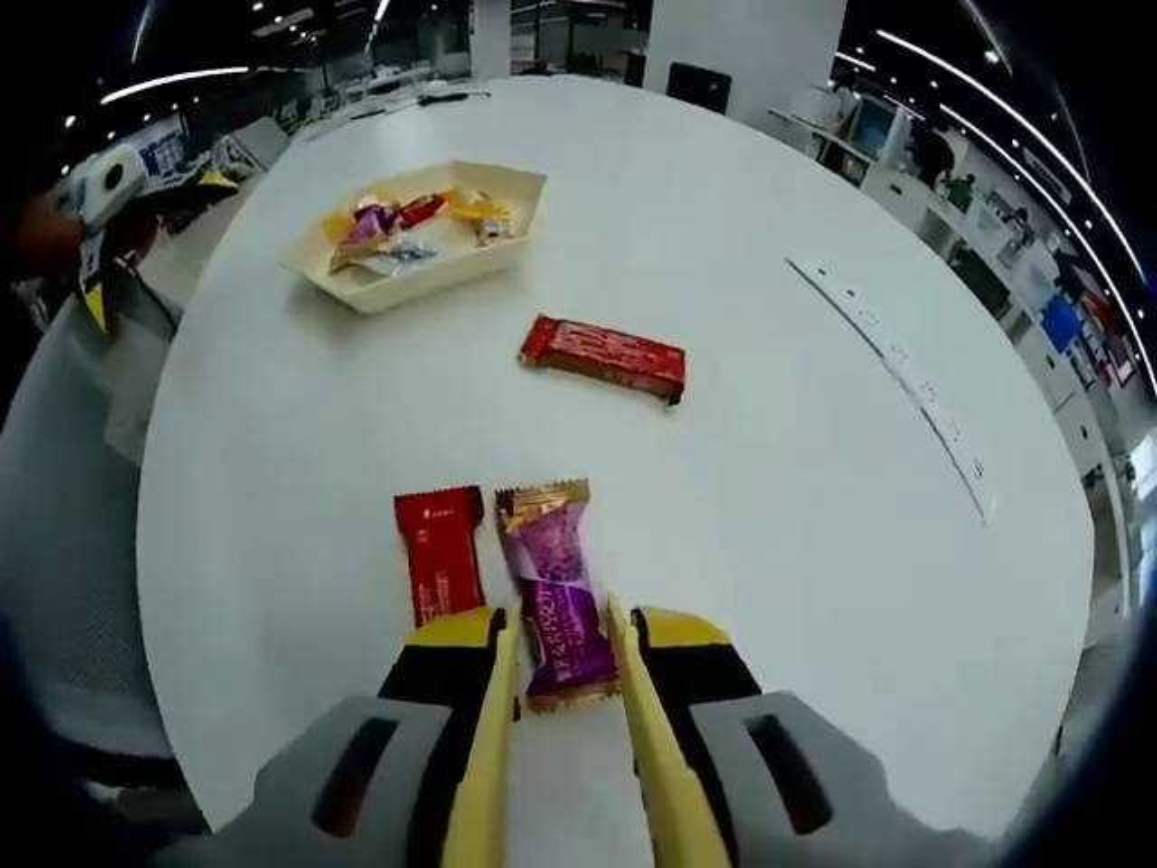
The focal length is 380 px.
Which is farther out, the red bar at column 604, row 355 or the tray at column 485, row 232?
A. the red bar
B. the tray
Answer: B.
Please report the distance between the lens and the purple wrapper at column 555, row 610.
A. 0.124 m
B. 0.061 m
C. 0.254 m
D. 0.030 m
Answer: A.
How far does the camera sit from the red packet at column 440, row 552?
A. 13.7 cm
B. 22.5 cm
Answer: A.
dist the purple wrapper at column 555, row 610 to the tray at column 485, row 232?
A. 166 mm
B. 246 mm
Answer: B.
